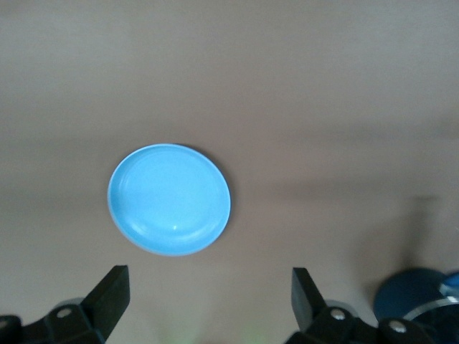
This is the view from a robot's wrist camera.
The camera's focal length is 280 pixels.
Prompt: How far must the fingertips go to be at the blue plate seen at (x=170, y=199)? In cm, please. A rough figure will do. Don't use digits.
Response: thirty-two centimetres

